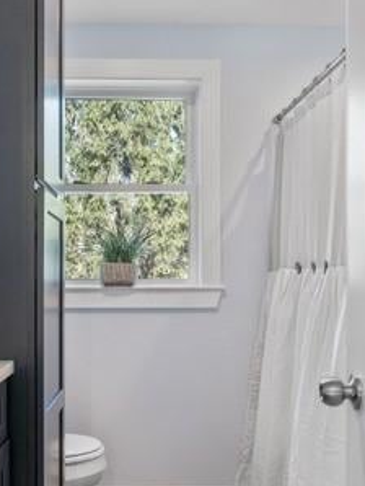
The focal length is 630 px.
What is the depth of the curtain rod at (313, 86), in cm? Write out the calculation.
Edge pixels: (273, 124), (345, 52)
Actual size ≈ 37.7 cm
Size in the image = √((345 − 273)² + (124 − 52)²) = 102 px
Depth = focal length × actual size / size in the image = 630 × 37.7 / 102 = 232.9 cm
